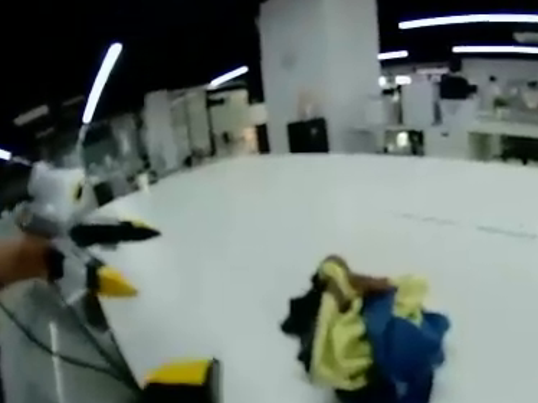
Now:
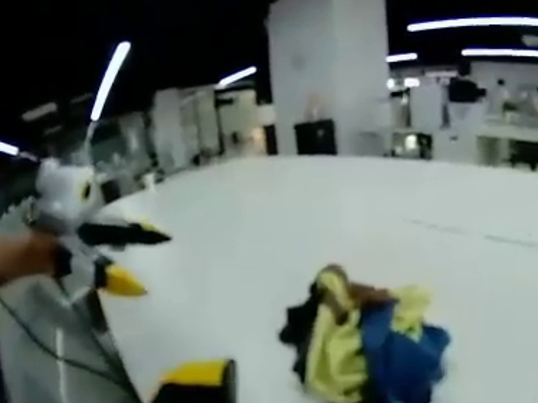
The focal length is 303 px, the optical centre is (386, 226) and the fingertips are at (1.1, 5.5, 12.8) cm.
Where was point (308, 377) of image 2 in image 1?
[314, 364]
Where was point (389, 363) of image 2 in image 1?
[390, 349]
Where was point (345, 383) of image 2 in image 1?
[350, 368]
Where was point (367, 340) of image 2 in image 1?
[370, 326]
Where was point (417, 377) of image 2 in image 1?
[419, 362]
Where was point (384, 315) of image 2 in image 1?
[386, 302]
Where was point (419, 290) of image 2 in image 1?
[415, 278]
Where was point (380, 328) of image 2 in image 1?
[382, 314]
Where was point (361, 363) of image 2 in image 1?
[366, 348]
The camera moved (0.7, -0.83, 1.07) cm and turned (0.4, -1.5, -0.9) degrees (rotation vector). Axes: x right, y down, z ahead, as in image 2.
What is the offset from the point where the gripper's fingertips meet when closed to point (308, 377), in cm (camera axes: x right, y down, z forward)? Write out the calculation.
Same point in image 1: (314, 364)
Lens distortion: too large to triangulate
Estimated depth ≈ 22.9 cm
Right of the camera ≈ -6.7 cm
Down from the camera ≈ 12.9 cm
Offset = (right, down, depth) − fingertips = (-6.7, 12.9, 22.9) − (1.1, 5.5, 12.8) = (-7.8, 7.4, 10.1) cm
Between the fingers? no
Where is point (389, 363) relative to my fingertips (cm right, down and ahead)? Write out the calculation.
Same point in image 1: (390, 349)
Lens distortion: too large to triangulate
Estimated depth ≈ 22.8 cm
Right of the camera ≈ 0.2 cm
Down from the camera ≈ 11.1 cm
Offset = (right, down, depth) − fingertips = (0.2, 11.1, 22.8) − (1.1, 5.5, 12.8) = (-0.9, 5.6, 10.0) cm
Between the fingers? no
